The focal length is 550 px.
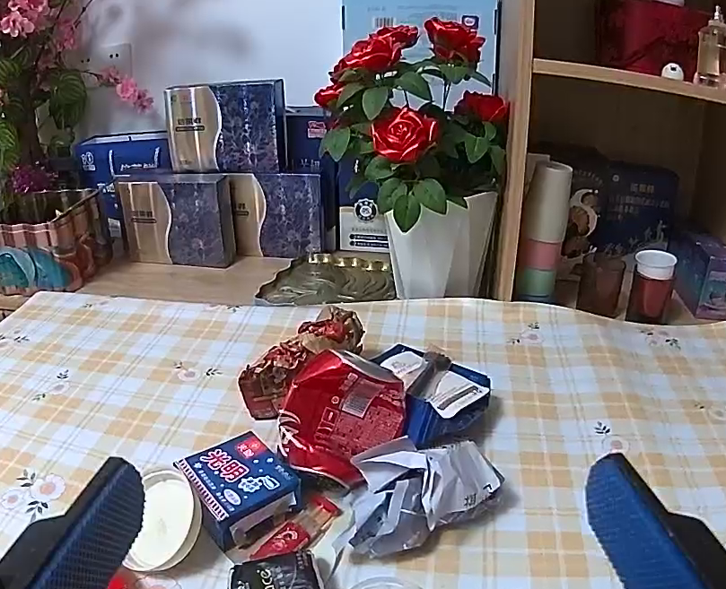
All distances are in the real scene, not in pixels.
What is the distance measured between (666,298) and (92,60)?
1241 mm

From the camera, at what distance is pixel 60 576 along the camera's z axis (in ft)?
0.233

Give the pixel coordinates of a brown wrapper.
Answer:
(308, 348)

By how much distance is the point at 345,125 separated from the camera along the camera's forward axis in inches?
28.30

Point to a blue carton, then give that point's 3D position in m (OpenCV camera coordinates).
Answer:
(241, 482), at (-0.098, 0.151, 0.420)

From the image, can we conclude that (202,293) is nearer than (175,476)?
No

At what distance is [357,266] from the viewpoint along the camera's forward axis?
3.239 ft

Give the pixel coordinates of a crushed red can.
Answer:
[339, 420]

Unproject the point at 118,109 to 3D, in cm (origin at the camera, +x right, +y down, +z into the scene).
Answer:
(-54.9, -41.9, 111.3)

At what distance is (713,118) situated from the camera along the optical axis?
2.746 feet

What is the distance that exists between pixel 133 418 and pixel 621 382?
56.1 centimetres

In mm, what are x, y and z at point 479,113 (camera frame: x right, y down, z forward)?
(155, -243, 701)

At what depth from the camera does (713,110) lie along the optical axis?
32.80 inches

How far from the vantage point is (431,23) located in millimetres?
647

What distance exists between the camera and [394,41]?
63.8 cm

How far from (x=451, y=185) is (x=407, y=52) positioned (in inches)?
9.43

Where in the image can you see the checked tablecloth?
(681,416)

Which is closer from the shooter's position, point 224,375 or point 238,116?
point 224,375

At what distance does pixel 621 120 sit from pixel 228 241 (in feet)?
2.513

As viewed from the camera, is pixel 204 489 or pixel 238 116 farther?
pixel 238 116

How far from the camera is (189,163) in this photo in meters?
0.957
